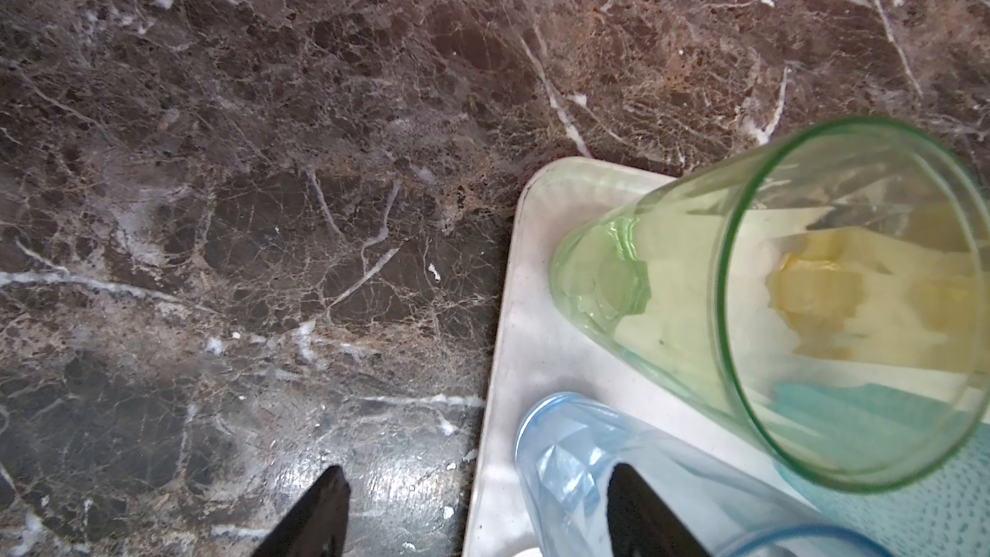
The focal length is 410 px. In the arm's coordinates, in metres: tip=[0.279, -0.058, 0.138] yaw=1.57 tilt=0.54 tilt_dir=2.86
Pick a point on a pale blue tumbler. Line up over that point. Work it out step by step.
Pale blue tumbler: pixel (760, 551)
Where the gripper would land: (431, 366)
Error right in the picture ≈ 0.063 m
Error up in the picture ≈ -0.011 m
Picture right, in the arm's axes = (cos(yaw), sin(yaw)) = (cos(1.57), sin(1.57)) = (0.001, 1.000)
Picture up, in the arm's axes = (-sin(yaw), cos(yaw)) = (-1.000, 0.001)
Move = error right · picture right + error up · picture up = 0.063 · (0.001, 1.000) + (-0.011) · (-1.000, 0.001) = (0.011, 0.063) m
New position = tip + move = (0.279, -0.058) + (0.011, 0.063) = (0.290, 0.005) m
Length of the move = √(0.011² + 0.063²) = 0.064 m
Already lined up (within 0.02 m)? 0.064 ≥ 0.02, so no
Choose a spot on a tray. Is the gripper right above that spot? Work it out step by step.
Tray: pixel (548, 360)
Where the gripper would land: (431, 366)
Error right in the picture ≈ 0.066 m
Error up in the picture ≈ 0.001 m
Picture right, in the arm's axes = (cos(yaw), sin(yaw)) = (cos(1.57), sin(1.57)) = (0.001, 1.000)
Picture up, in the arm's axes = (-sin(yaw), cos(yaw)) = (-1.000, 0.001)
Move = error right · picture right + error up · picture up = 0.066 · (0.001, 1.000) + 0.001 · (-1.000, 0.001) = (-0.001, 0.066) m
New position = tip + move = (0.279, -0.058) + (-0.001, 0.066) = (0.278, 0.008) m
Length of the move = √((-0.001)² + 0.066²) = 0.066 m
Lined up (within 0.02 m)? 0.066 ≥ 0.02, so no
